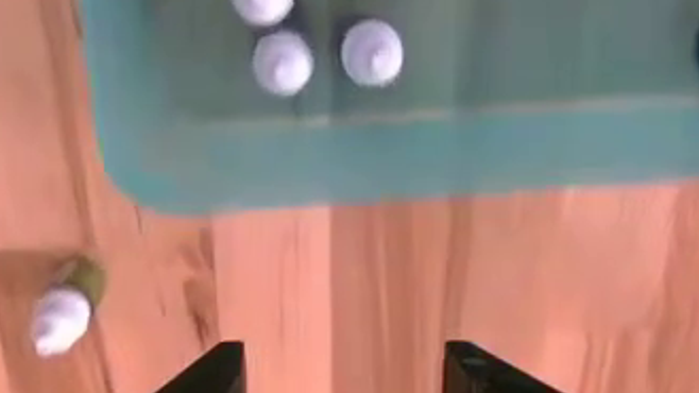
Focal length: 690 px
### What's the range from the camera to the green tray at x=447, y=143? Give it in cm. A rough figure will do. Say it as you would aloud.
twenty-six centimetres

### Quick one: depth of the surface at x=491, y=374? Give it in cm. A rough figure will do. Say it as you would aloud.
nine centimetres

### For the surface at x=640, y=232 and the surface at x=166, y=64, which is farther from the camera?
the surface at x=640, y=232

### Tell me how far into the scene the surface at x=258, y=207 sits, measured from the camera. Give it in cm. A rough figure will do. Say it as you would aloud.
twenty-five centimetres

### How far is the surface at x=239, y=328 from me, looking through this camera? Give it in cm. A rough figure will do. Say it as you would aloud.
twenty-seven centimetres

